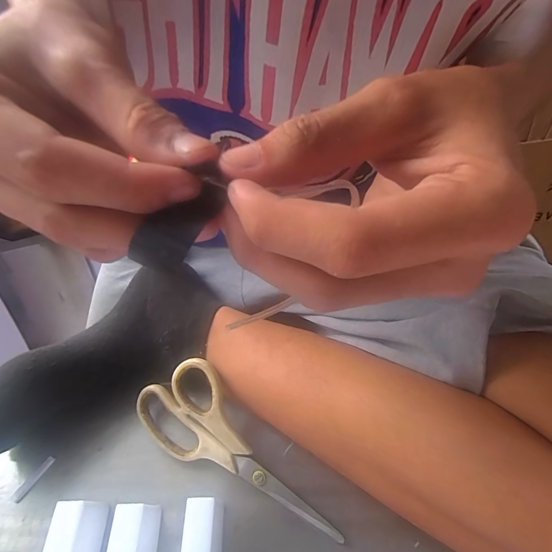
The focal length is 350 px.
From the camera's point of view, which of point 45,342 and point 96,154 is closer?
point 96,154

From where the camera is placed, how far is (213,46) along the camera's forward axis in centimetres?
20.2

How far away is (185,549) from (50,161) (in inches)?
9.37

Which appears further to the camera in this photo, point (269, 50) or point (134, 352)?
point (134, 352)

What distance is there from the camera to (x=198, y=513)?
22.6 cm

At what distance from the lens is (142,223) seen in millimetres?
108

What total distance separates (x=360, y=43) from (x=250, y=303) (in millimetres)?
233

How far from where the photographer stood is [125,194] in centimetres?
10.2

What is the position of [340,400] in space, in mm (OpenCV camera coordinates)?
(44, 86, 236)

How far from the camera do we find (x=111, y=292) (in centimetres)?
44.8

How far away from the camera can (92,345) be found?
0.29 metres

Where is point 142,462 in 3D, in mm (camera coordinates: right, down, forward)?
(-111, 157, 285)

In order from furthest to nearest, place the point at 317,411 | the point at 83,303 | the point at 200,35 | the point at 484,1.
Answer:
1. the point at 83,303
2. the point at 317,411
3. the point at 200,35
4. the point at 484,1

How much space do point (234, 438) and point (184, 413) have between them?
48mm

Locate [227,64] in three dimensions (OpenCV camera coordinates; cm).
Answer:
(-2.8, -11.8, 20.6)

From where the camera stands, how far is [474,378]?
0.21 metres

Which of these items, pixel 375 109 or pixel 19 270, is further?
pixel 19 270

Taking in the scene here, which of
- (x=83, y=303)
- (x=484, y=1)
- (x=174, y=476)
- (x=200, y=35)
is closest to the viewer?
(x=484, y=1)

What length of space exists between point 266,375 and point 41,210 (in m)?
0.20

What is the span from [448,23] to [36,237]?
1.18 meters

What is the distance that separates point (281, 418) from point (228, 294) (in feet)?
0.46

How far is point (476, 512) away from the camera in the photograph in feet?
0.60

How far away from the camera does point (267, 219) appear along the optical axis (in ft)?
0.31
